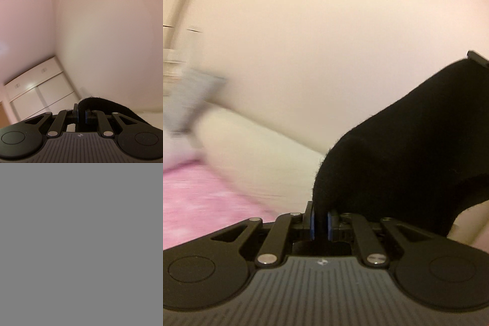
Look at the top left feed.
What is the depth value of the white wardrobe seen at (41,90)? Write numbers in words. two hundred twenty-one centimetres
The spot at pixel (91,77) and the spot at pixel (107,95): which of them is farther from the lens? the spot at pixel (91,77)
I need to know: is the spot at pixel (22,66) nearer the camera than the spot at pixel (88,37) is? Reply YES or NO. NO
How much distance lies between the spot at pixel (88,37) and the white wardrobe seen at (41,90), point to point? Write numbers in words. one hundred eighty-one centimetres
